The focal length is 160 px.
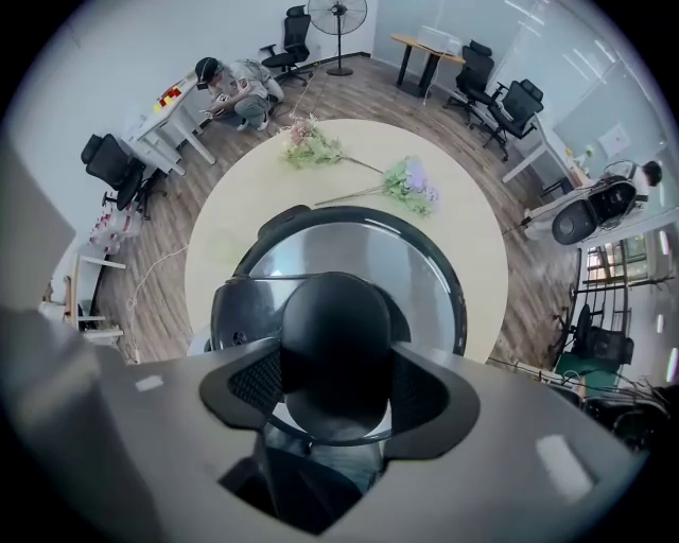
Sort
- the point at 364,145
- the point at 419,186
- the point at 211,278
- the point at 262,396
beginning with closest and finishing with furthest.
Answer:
the point at 262,396, the point at 419,186, the point at 211,278, the point at 364,145

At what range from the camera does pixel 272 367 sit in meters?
0.086

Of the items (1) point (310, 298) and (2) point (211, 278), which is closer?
(1) point (310, 298)

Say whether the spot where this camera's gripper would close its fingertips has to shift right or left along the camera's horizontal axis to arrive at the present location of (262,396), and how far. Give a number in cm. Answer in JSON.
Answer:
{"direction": "left", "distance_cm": 3.9}

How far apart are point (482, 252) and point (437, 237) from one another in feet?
0.540

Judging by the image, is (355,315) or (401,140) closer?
(355,315)

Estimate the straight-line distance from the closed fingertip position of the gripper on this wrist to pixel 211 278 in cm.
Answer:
44.6

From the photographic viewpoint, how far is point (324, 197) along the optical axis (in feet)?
1.355

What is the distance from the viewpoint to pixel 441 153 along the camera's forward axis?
0.442 meters

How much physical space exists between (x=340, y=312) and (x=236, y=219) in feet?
1.527

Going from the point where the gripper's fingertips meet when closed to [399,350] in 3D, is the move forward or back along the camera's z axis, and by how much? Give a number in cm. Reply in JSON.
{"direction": "back", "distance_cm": 2.1}

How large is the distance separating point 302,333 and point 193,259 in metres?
0.521

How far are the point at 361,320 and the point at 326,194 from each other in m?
0.397

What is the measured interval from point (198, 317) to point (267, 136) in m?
1.912

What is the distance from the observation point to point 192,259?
392mm

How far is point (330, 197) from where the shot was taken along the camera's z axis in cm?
41.3

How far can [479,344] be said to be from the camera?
0.340 metres

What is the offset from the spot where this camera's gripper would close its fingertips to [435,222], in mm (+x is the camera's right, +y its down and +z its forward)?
(277, -173, 292)

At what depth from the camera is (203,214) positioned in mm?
415

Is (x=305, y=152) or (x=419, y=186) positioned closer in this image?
(x=419, y=186)

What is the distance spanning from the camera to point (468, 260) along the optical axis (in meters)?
0.380

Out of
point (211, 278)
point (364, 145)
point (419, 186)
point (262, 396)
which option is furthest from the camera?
point (364, 145)

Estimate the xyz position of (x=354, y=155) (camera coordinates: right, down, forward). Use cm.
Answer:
(5.0, -33.8, 43.5)

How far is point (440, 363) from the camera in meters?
0.063

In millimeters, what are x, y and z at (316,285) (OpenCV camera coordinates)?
(-13, 13, 95)

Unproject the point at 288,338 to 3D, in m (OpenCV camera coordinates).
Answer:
(-0.032, 0.047, 0.094)

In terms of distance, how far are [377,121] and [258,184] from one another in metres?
1.796
